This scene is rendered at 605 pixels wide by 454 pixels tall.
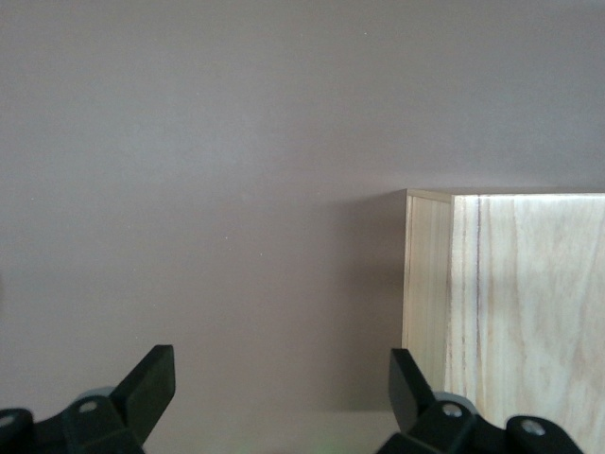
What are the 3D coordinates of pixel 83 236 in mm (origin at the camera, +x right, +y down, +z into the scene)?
(-393, 10, 644)

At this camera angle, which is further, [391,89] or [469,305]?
[391,89]

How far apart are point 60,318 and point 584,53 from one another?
3.316 ft

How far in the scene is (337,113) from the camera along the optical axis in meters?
0.61

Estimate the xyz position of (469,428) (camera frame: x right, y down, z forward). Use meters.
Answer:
(0.045, 0.055, 0.101)

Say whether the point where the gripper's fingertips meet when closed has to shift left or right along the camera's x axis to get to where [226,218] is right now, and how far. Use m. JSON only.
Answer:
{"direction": "left", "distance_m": 0.127}

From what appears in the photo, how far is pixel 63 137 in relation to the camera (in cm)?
62.2

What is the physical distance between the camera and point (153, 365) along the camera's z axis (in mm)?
137

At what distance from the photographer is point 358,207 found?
62.9cm

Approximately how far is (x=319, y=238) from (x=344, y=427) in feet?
1.19

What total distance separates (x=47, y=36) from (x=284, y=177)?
1.485 ft

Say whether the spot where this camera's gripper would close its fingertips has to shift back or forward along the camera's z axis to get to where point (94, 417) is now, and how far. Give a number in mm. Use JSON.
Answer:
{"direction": "back", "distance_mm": 63}

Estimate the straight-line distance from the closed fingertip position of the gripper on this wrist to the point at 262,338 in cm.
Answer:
52.0

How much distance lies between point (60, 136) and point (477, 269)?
0.68 metres

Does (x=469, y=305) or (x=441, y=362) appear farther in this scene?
(x=441, y=362)

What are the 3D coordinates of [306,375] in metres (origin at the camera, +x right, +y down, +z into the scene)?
(0.002, 0.264, 0.671)

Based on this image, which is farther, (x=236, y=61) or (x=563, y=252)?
(x=236, y=61)

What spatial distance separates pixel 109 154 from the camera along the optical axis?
624 millimetres

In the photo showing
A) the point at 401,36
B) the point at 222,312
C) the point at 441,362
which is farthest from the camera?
the point at 222,312

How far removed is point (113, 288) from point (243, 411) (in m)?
0.33

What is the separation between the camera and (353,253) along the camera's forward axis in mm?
639

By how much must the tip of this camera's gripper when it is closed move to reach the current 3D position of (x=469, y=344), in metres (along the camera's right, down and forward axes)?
(0.205, 0.073, 0.269)

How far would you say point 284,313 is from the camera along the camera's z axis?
65.6cm

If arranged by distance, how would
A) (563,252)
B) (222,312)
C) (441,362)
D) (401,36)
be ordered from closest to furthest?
(563,252) < (441,362) < (401,36) < (222,312)

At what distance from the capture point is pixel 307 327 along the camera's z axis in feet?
2.16

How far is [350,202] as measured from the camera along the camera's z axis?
2.061ft

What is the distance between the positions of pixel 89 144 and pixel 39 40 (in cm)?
18.2
